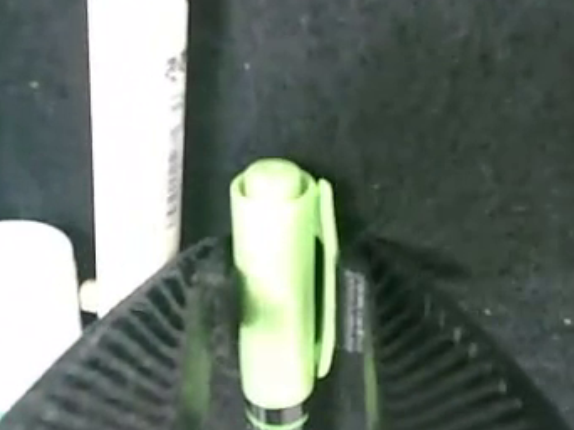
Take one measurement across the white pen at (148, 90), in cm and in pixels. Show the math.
Physical span ~ 1.3 cm
Edges: (89, 90), (185, 90)
Apparent span = 185 - 89 = 96 px
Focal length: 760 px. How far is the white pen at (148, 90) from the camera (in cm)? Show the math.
Depth = focal length * physical span / apparent span = 760 * 1.3 / 96 = 10.3 cm
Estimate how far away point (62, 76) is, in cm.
11.2
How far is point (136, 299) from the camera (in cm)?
10.6
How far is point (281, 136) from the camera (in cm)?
11.5
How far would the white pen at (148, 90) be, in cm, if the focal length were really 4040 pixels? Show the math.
Depth = focal length * physical span / apparent span = 4040 * 1.3 / 96 = 54.7 cm
